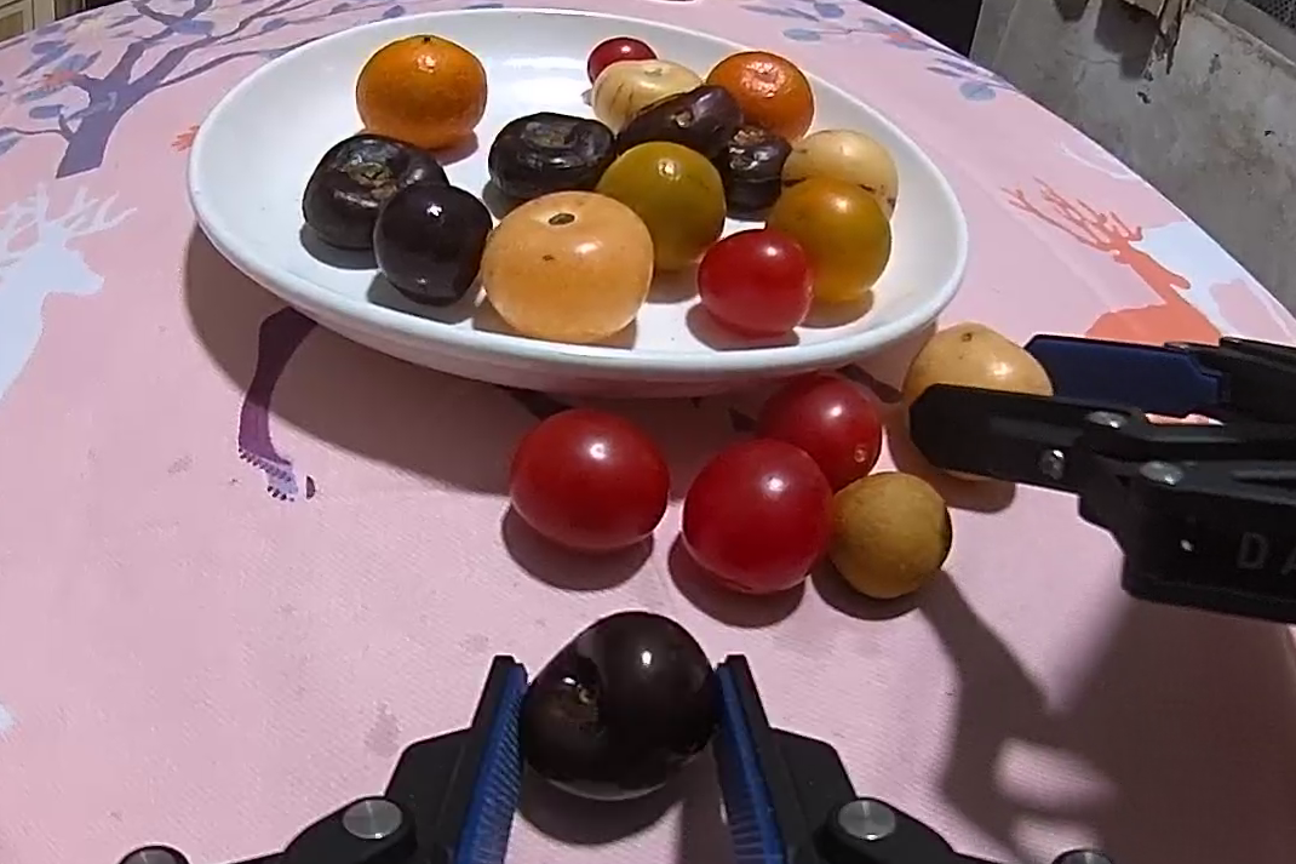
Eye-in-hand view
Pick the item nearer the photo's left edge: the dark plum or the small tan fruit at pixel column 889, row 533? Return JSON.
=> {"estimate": "the dark plum"}
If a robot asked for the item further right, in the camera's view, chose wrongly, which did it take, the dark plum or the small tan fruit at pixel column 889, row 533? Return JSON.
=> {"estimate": "the dark plum"}
